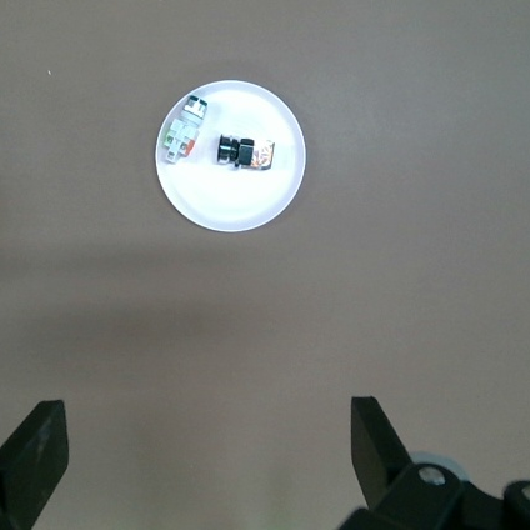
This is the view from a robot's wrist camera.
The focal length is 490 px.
### What's the plate's width?
It measures about 18 centimetres.

